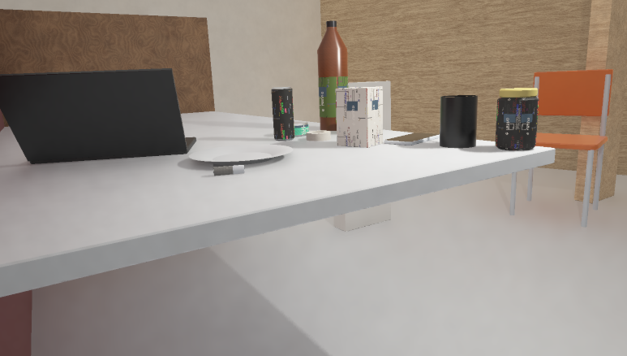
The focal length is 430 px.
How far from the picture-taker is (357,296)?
173.9cm

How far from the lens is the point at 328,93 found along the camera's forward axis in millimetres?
1240

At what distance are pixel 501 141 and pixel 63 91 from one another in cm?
83.7

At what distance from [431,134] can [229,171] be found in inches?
21.44

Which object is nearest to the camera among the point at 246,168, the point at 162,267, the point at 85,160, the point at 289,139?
the point at 246,168

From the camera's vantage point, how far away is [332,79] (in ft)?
4.028

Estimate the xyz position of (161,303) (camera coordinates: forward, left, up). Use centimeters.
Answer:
(174.7, 61.3, -50.7)

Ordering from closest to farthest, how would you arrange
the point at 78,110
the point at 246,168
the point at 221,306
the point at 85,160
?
the point at 246,168, the point at 78,110, the point at 85,160, the point at 221,306

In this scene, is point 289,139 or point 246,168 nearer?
point 246,168

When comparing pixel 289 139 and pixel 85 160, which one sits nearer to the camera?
pixel 85 160

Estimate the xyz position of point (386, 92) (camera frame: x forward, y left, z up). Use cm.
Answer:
(245.9, -41.9, 49.1)

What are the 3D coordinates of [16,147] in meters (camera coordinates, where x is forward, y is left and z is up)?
(1.186, 0.819, 0.084)

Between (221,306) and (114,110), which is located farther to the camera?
(221,306)

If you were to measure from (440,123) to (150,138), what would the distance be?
612mm

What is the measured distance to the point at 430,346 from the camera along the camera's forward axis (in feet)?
4.586

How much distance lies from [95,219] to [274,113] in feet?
2.094

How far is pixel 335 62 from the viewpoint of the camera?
121.8 centimetres

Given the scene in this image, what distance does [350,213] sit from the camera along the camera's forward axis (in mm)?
2465

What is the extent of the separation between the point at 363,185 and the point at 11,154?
3.032 ft

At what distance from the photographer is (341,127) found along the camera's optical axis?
958 mm

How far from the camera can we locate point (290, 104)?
42.51 inches

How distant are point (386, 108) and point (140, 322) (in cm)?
166.4

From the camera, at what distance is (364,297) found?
172.4 centimetres
